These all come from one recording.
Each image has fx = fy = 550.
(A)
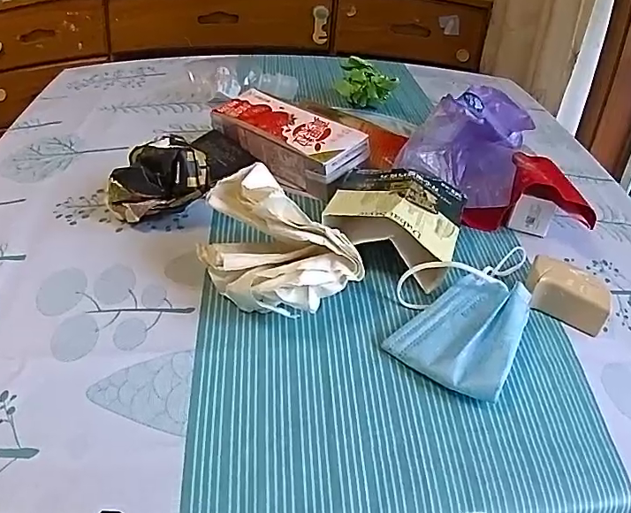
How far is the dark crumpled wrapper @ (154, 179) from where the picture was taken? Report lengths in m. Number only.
0.366

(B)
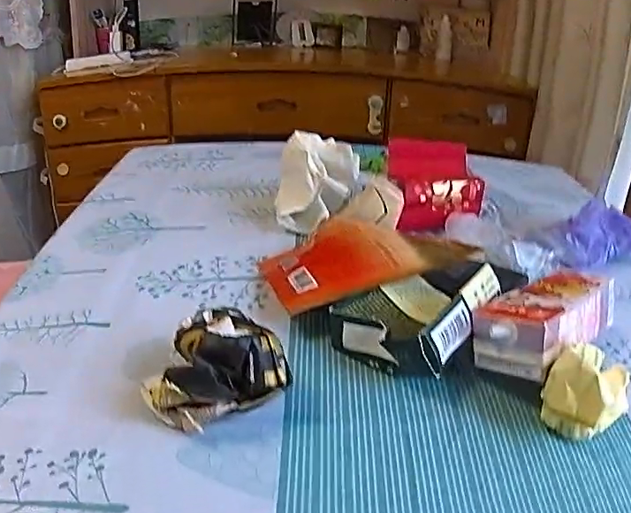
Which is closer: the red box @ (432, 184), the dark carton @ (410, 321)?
dark carton

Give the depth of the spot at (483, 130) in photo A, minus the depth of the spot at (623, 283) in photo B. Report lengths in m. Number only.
-0.067

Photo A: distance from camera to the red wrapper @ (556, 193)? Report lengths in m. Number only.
0.394

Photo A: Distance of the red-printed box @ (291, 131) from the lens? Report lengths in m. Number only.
0.442

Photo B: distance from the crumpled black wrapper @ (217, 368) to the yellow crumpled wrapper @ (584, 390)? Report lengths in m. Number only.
0.199

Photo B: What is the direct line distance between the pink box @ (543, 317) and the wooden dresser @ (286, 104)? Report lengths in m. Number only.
1.012

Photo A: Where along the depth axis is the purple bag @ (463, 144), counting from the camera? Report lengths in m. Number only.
0.406

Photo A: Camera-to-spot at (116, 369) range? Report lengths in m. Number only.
0.277

